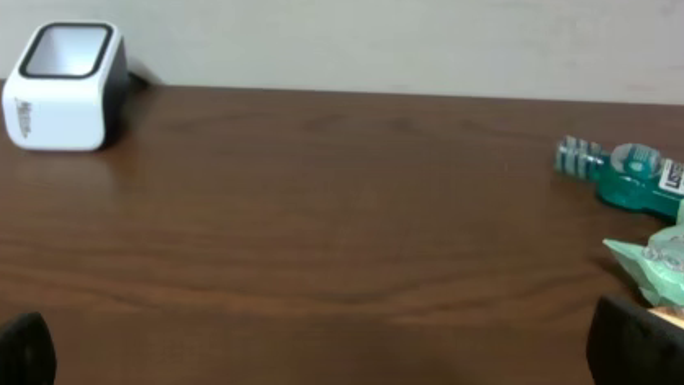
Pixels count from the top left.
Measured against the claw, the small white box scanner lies left.
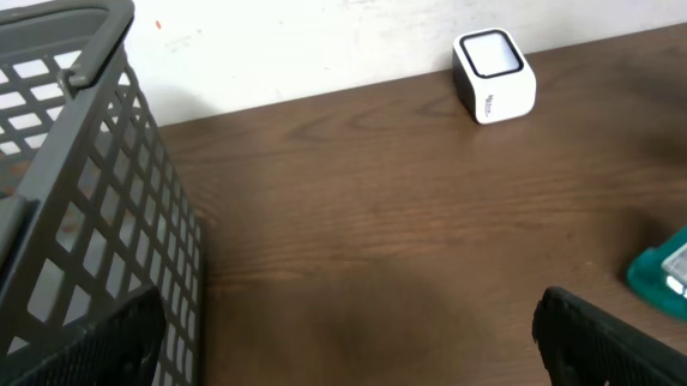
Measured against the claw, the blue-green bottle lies right.
